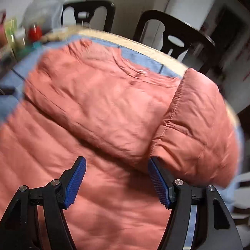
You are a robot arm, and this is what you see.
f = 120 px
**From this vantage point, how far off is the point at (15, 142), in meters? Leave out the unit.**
0.152

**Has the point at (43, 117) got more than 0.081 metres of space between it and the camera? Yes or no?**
Yes.

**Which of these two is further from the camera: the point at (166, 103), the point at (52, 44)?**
point at (52, 44)

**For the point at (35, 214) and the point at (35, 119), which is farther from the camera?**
point at (35, 119)

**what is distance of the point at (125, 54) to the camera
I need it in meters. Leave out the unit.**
0.335

